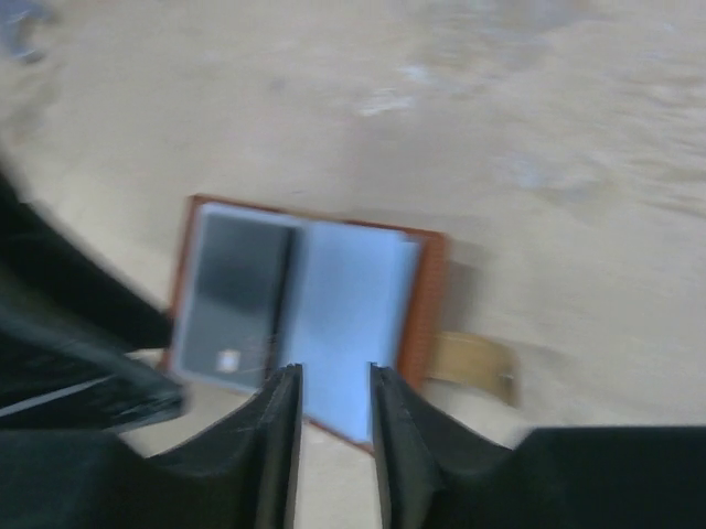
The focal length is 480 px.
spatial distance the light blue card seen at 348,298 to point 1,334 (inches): 5.5
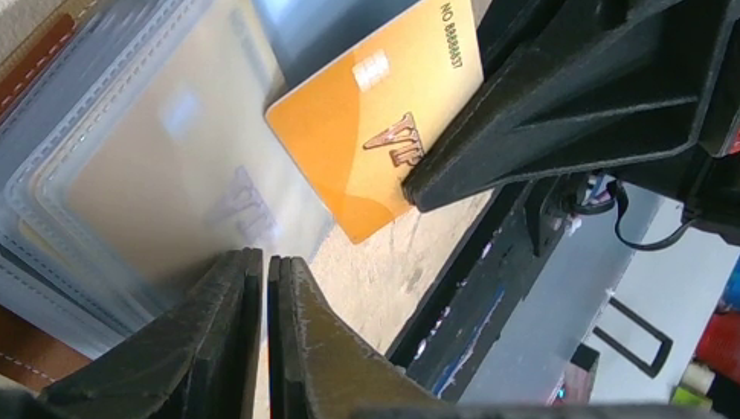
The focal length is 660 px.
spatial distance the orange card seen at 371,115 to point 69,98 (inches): 3.0
